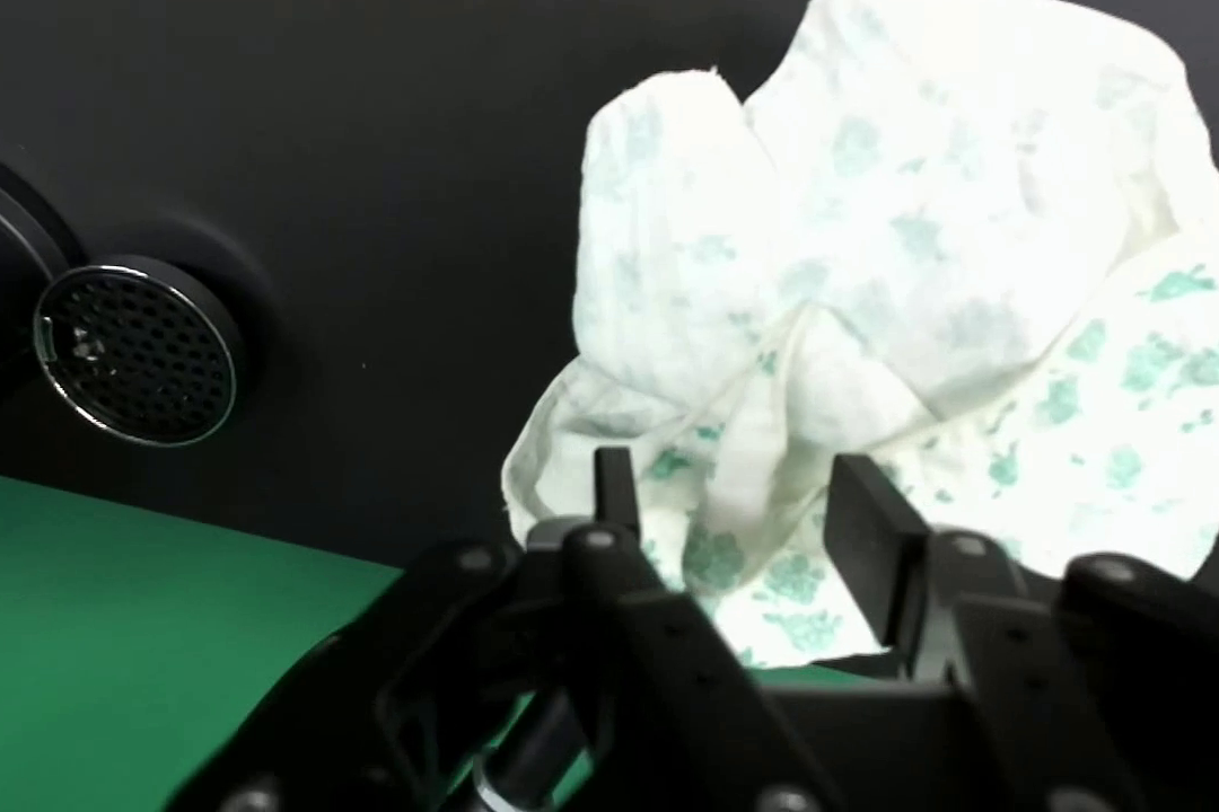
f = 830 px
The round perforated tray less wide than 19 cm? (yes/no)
Yes
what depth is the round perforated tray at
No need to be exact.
36 cm
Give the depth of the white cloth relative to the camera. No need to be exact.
18 cm
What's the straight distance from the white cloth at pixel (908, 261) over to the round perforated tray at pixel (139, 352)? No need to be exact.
32 cm
